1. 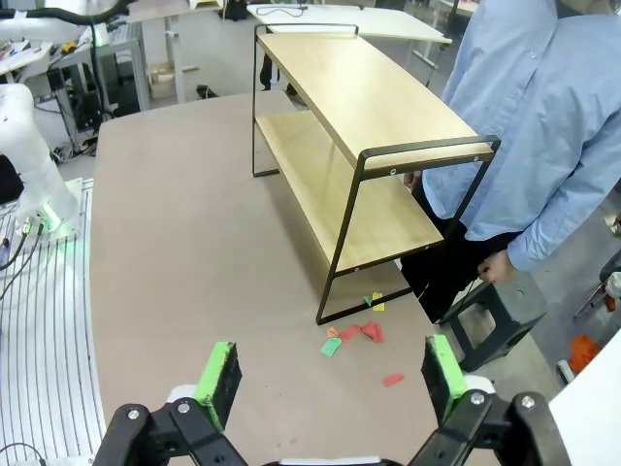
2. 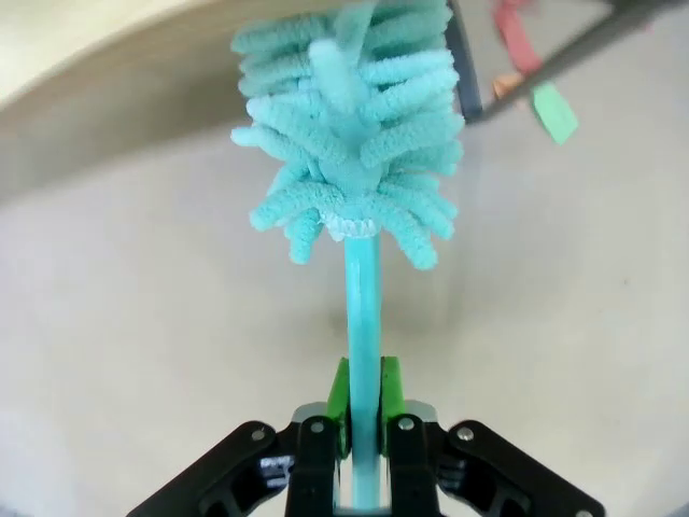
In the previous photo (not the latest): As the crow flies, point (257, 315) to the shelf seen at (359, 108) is 37.9 cm.
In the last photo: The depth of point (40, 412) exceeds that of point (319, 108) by 18.6 cm.
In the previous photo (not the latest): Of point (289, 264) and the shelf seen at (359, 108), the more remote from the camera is point (289, 264).
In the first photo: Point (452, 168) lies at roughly 74.0 cm from the camera.
